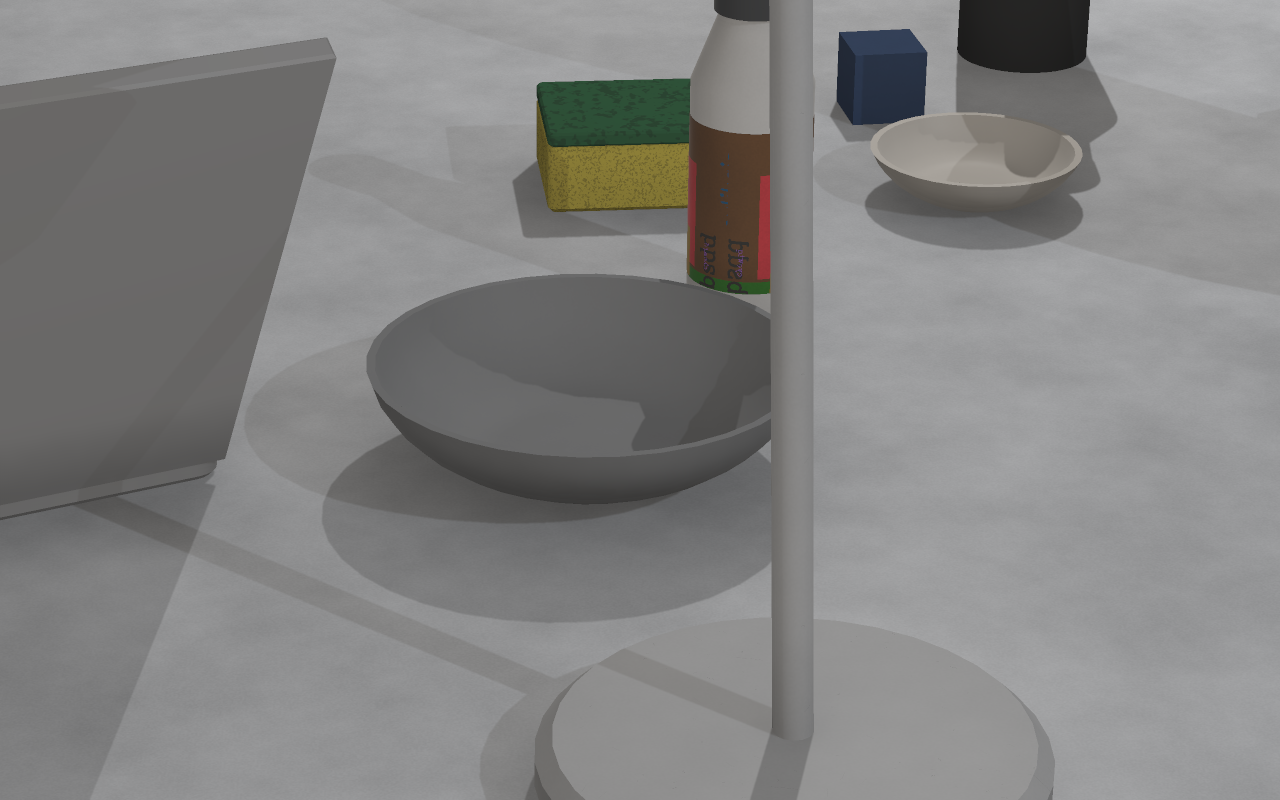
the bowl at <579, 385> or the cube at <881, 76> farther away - the cube
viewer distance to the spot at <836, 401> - 45.7 inches
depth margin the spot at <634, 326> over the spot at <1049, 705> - 7.8 inches
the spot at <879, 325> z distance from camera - 48.1 inches
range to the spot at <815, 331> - 47.9 inches
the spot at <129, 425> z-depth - 41.5 inches
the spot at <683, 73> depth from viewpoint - 58.2 inches
